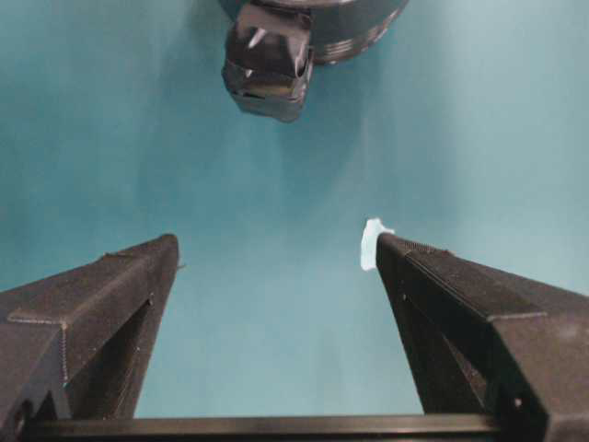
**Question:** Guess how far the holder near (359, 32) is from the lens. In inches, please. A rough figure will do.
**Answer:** 7 in

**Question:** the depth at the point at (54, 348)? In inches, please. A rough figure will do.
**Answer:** 4 in

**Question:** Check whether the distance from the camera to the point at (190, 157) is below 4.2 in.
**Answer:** no

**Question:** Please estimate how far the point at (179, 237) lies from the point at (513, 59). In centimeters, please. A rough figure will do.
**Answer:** 13 cm

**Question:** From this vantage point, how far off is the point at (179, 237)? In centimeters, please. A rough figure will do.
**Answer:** 21 cm

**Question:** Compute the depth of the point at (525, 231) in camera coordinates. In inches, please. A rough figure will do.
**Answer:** 8 in

